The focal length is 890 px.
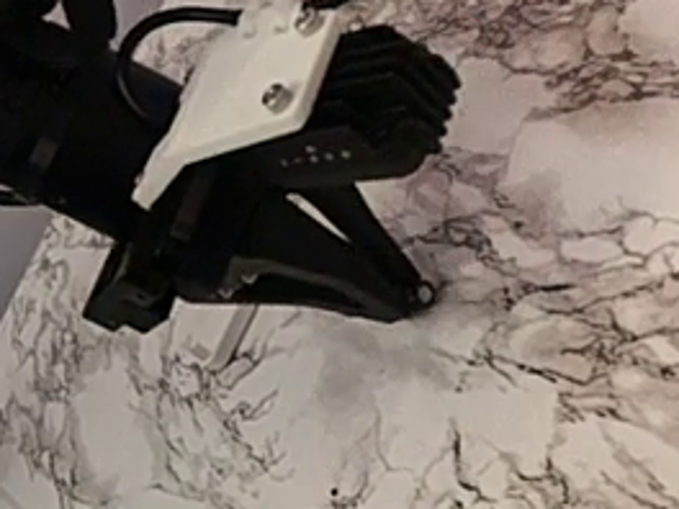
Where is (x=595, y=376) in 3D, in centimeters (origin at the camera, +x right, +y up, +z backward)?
(7.6, -3.3, -25.3)

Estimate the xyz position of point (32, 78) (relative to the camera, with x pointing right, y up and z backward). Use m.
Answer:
(-0.088, 0.054, -0.248)

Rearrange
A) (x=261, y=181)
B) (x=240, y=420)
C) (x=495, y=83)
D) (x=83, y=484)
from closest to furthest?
(x=261, y=181), (x=495, y=83), (x=240, y=420), (x=83, y=484)

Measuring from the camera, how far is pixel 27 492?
0.523m

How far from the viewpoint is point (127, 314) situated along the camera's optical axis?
27.7 centimetres

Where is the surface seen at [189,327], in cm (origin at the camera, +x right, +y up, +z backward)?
(-7.7, -3.8, -45.1)

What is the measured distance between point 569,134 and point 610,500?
129 mm

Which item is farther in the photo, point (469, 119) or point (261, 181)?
point (469, 119)

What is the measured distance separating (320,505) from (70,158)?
15.4 cm

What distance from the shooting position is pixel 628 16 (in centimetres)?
30.3

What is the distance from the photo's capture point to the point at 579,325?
0.871 feet

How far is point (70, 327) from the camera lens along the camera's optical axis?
57.7cm

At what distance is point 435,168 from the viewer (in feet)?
1.155

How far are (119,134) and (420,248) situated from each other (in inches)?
5.10

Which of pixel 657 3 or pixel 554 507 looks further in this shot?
pixel 657 3

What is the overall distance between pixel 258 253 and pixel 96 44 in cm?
8.0

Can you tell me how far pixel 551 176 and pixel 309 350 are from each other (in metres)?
0.125

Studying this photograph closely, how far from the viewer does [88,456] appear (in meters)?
0.474

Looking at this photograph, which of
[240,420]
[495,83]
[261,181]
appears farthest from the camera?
[240,420]

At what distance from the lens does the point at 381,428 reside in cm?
31.1

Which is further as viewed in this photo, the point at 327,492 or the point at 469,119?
the point at 469,119

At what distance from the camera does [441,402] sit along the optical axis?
29.5cm

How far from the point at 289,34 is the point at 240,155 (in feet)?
0.116
